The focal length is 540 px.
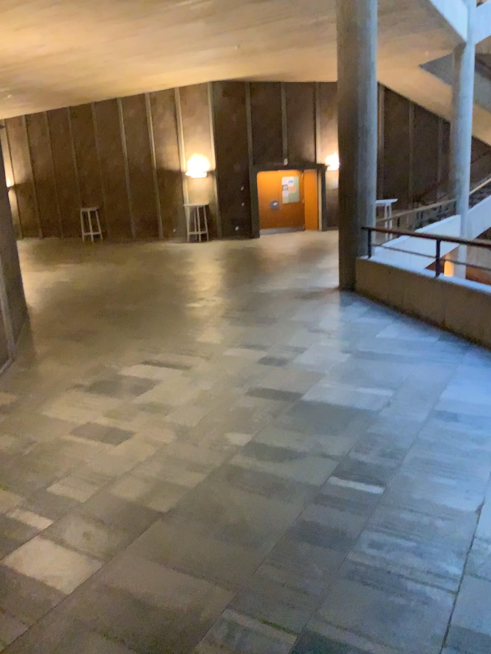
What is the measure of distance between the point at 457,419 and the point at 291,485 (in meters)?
1.37

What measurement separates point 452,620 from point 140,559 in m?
1.28

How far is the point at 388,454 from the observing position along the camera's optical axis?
3154mm

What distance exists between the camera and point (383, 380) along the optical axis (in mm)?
4328

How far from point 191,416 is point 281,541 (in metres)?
1.53

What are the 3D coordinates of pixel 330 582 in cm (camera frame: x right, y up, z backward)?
(34, -106, -218)

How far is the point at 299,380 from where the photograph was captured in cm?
443

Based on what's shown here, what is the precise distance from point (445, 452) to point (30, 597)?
7.46ft

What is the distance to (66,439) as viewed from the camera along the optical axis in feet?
11.8

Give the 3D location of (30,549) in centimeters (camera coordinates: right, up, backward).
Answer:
(-97, -105, -247)

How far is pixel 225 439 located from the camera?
346cm

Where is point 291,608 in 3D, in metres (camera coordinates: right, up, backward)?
(0.18, -1.09, -2.06)

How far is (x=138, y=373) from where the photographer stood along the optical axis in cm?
479

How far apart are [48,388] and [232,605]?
299cm

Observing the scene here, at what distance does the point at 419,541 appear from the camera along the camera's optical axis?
2389 mm

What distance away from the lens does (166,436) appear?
3.54 meters

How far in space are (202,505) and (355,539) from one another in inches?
30.8

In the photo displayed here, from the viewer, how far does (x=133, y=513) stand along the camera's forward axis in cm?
272
